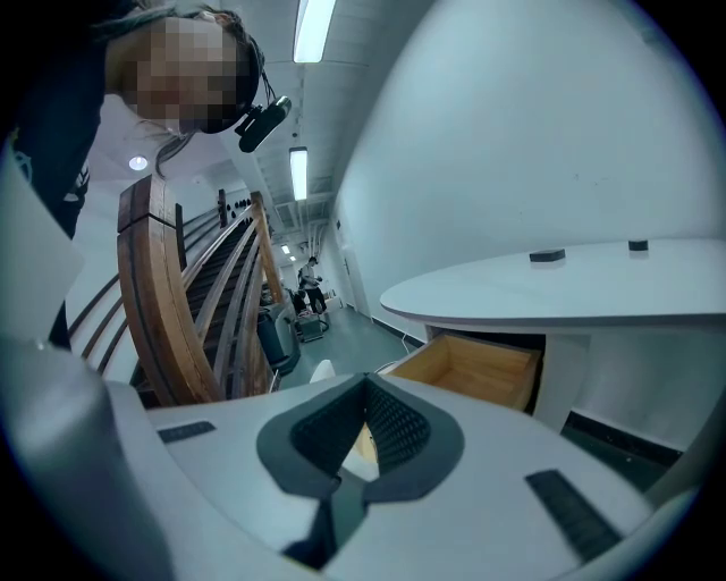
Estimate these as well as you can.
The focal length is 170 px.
**What's the camera's distance to the spot at (437, 365) (centimeters)? Roughly is fine. Don't use digits.**
thirty-six centimetres

**Tell me: the spot at (430, 308) or the spot at (357, 165), which is nearer the camera?**
the spot at (430, 308)

**How far off is the spot at (296, 303) from whoever took this picture (centimeters)? Roughly is fine. Don't use digits.**
three hundred thirty-six centimetres

**Determine whether the spot at (269, 280) is positioned farther from the camera than the spot at (256, 313). Yes or no?**
yes

